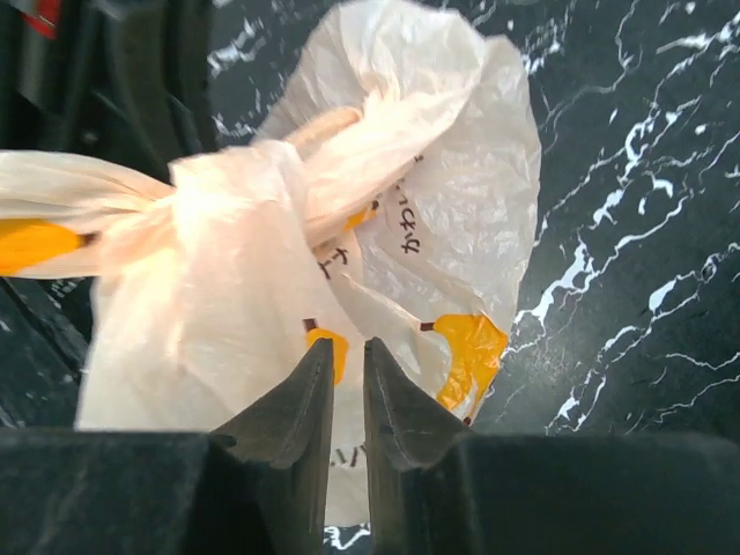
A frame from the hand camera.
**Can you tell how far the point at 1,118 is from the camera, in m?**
0.166 m

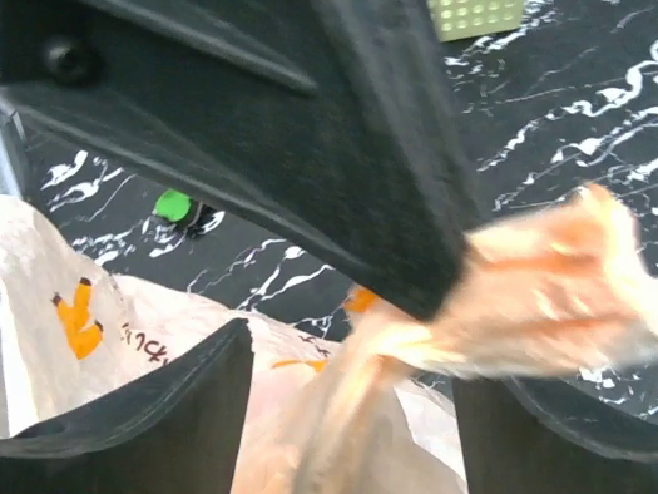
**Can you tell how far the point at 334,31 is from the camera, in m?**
0.067 m

